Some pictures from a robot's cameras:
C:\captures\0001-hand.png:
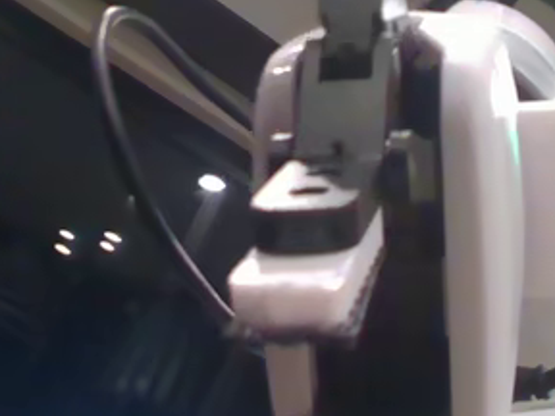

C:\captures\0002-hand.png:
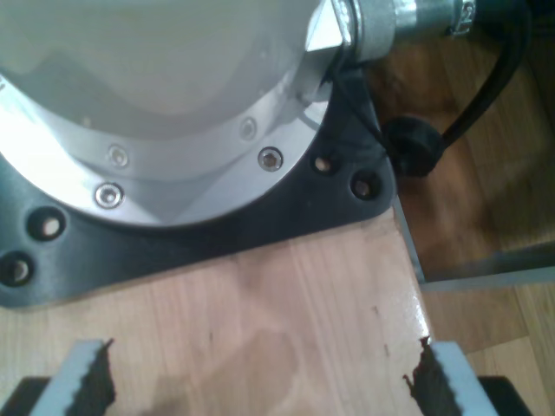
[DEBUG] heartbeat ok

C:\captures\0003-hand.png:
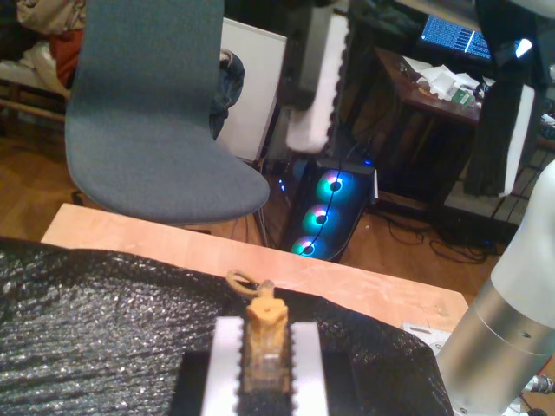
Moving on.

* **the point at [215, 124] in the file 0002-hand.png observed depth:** 0.10 m
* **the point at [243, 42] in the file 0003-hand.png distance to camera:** 2.20 m
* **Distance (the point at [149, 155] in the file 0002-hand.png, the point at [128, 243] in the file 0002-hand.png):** 0.07 m
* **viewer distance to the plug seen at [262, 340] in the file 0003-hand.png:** 0.12 m
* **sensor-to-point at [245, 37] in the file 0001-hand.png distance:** 2.19 m
